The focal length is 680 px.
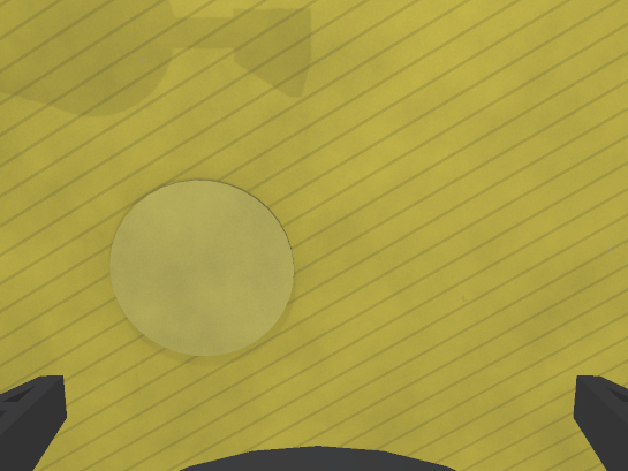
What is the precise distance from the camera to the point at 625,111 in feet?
1.110

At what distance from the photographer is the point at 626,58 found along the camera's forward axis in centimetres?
33.2

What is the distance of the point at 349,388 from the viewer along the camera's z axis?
37.3 cm

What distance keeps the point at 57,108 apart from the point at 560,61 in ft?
0.812

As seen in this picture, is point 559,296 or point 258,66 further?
point 559,296

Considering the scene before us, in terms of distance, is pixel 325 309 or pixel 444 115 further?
pixel 325 309

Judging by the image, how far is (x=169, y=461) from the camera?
0.383 m

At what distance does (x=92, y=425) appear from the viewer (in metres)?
0.377

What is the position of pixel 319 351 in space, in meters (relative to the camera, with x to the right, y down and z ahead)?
(0.003, 0.062, 0.368)

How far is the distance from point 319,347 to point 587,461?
16.6 cm

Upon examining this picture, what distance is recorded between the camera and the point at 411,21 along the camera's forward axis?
327mm

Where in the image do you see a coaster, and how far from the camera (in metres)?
[202,267], 0.352 metres

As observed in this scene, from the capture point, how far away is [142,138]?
0.339 meters

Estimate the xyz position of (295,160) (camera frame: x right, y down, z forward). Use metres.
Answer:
(-0.009, -0.038, 0.343)

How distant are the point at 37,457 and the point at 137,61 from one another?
0.240 m

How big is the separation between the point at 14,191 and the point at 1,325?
73 millimetres

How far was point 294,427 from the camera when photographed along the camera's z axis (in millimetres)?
379
